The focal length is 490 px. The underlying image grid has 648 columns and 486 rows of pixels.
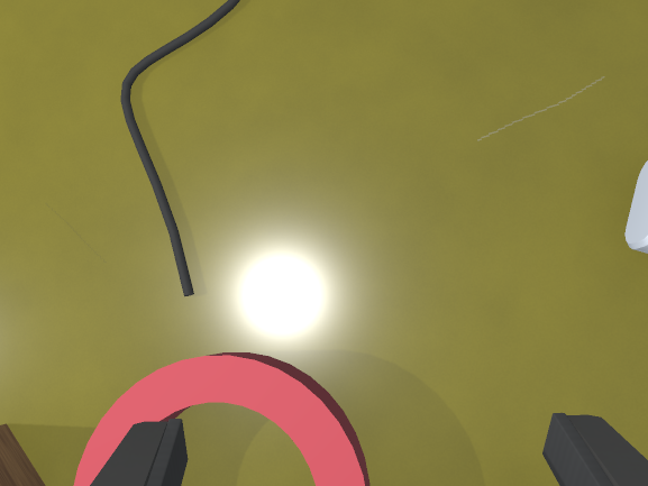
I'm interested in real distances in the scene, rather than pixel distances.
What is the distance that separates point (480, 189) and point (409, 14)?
89mm

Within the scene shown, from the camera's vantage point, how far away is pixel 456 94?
0.215 metres

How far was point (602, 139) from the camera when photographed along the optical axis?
0.671 feet

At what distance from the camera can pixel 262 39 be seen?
23.0 cm

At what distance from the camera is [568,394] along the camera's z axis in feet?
0.622

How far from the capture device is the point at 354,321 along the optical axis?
0.666 ft

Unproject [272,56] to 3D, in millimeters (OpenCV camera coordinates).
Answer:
(-24, -88, 228)

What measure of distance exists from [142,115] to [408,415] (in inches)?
7.11

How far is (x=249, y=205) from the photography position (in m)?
0.216

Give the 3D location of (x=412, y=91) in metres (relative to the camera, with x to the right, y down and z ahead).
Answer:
(0.040, -0.068, 0.217)

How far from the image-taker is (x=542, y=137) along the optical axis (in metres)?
0.207

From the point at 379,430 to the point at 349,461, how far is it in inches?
1.06

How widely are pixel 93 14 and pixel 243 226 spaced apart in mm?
138

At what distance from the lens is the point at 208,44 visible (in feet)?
0.762

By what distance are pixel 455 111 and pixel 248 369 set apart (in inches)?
5.48

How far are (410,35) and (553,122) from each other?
2.91 inches

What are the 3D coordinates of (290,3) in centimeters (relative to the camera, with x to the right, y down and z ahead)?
(-1.6, -11.5, 23.1)

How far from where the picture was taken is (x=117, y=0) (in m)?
0.242
